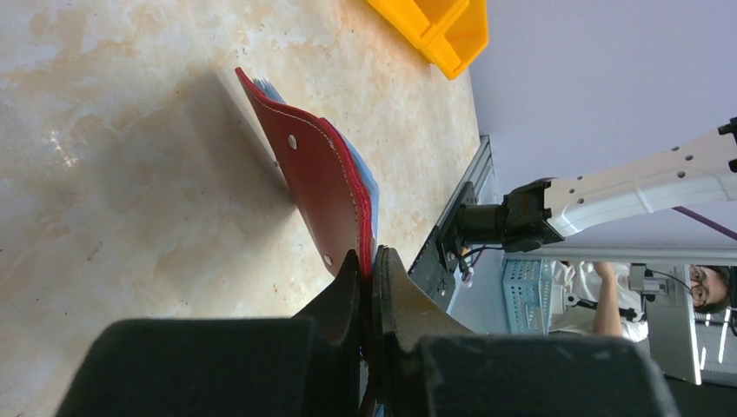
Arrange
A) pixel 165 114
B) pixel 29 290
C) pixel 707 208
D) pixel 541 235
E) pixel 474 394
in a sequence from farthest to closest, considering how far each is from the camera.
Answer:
1. pixel 707 208
2. pixel 541 235
3. pixel 165 114
4. pixel 29 290
5. pixel 474 394

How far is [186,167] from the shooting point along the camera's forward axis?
0.196 meters

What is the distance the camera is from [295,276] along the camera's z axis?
0.268m

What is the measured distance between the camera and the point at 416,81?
483 mm

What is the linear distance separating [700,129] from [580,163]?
7.82 inches

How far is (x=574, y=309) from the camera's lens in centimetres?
139.2

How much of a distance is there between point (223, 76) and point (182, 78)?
2.8 centimetres

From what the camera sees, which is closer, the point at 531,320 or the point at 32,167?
the point at 32,167

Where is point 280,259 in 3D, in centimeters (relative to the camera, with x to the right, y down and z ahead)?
(-6.4, 3.5, 25.6)

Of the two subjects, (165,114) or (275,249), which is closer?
(165,114)

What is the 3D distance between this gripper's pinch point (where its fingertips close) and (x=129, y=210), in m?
0.116

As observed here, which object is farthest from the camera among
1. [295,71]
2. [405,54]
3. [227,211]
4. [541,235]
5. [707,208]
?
[707,208]

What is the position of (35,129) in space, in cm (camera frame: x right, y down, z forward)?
(-12.9, -3.0, 14.1)

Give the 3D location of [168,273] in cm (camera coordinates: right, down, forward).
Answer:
(-10.3, 3.2, 18.6)

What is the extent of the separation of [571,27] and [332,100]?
58.0 centimetres

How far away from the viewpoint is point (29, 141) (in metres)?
0.140

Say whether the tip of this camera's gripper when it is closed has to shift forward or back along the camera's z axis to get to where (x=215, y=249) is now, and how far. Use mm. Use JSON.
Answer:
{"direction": "forward", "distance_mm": 61}

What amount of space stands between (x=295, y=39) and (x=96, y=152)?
6.48 inches

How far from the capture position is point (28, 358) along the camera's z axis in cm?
13.8

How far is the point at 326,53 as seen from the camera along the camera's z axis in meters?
0.310

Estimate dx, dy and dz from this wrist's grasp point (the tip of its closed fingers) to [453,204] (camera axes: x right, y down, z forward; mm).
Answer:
(123, -25, 442)

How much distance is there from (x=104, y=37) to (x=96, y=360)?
0.606ft

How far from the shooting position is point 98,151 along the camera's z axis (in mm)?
160

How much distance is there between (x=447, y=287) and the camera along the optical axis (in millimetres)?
534

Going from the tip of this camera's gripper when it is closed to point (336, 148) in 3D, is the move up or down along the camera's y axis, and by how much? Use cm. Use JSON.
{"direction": "up", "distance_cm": 4.0}

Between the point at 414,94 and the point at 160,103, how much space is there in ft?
1.122
